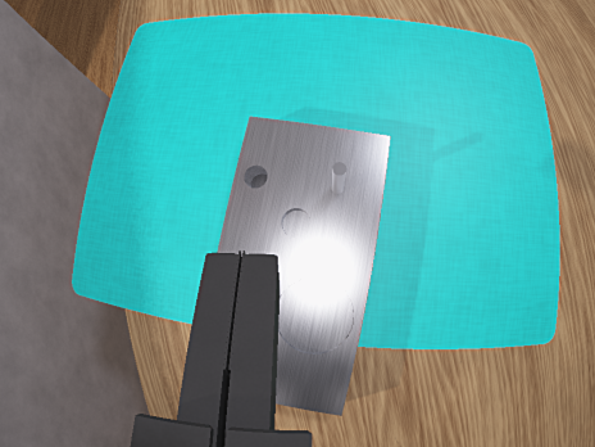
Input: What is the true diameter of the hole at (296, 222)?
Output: 2 cm
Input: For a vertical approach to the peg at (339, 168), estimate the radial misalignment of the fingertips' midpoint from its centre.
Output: 7 cm
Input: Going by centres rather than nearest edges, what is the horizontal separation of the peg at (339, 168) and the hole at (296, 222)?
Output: 4 cm
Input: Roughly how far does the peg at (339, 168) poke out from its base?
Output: 5 cm
